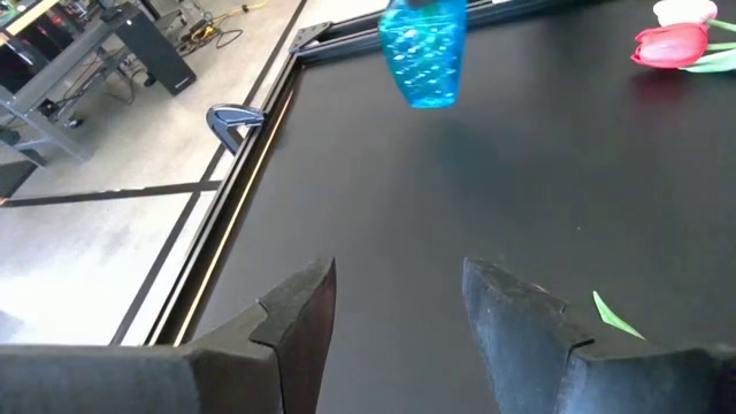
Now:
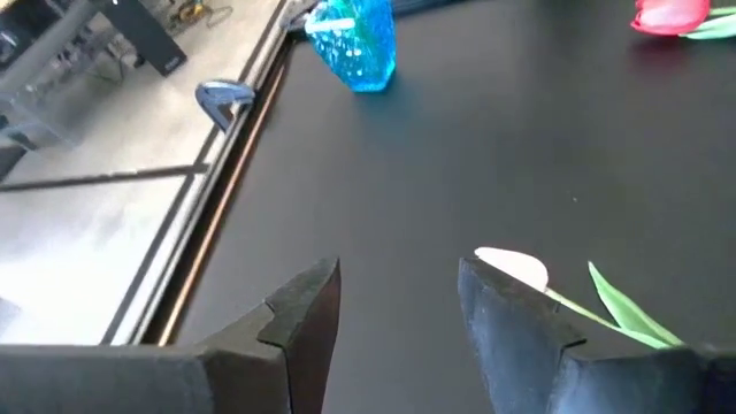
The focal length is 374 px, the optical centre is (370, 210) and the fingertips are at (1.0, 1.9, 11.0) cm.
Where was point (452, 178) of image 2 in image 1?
[460, 198]
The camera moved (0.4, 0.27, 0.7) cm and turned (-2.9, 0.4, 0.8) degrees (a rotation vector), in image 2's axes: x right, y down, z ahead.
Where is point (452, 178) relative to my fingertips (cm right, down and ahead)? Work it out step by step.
Match in image 1: (460, 198)
Lens distortion: small
Without the rotation = (460, 198) rotated by (2.9, -0.4, -0.8) degrees = (457, 178)
Disparity in x = 457 - 452 = 5 px, too small to triangulate
Depth ≈ 31.0 cm
Right of the camera = (x - centre x) * depth / focal length = (452 - 370) * 31.0 / 374 = 6.8 cm
Down from the camera = (y - centre y) * depth / focal length = (178 - 210) * 31.0 / 374 = -2.7 cm
From the fingertips = (right, down, depth) - fingertips = (6.8, -2.7, 31.0) - (1.0, 1.9, 11.0) = (5.8, -4.6, 20.0) cm
Is that point where the fingertips would close? no
